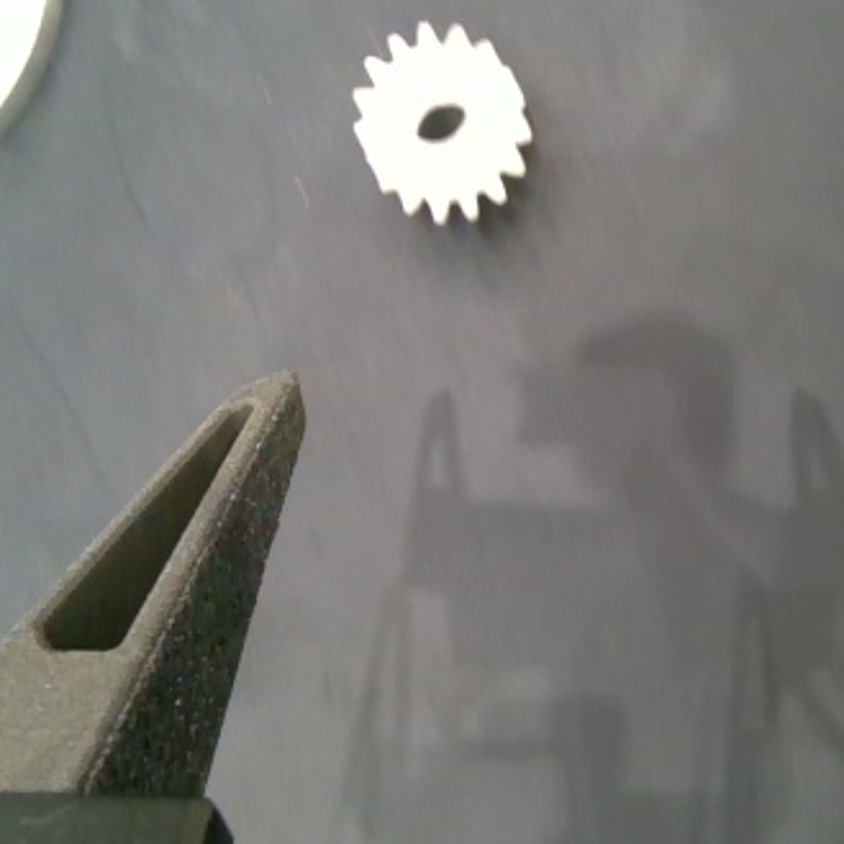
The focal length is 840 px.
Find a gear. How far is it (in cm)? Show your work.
Position in the image: (445, 134)
Opposite edges: (406, 42), (479, 201)
Size in pixels = √((479 - 406)² + (201 - 42)²) = 175 px
True size ≈ 4.2 cm
Depth = focal length × true size / size in pixels = 840 × 4.2 / 175 = 20.2 cm
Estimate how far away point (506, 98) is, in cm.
20.3
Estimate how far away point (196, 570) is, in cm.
8.7
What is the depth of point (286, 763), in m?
0.257
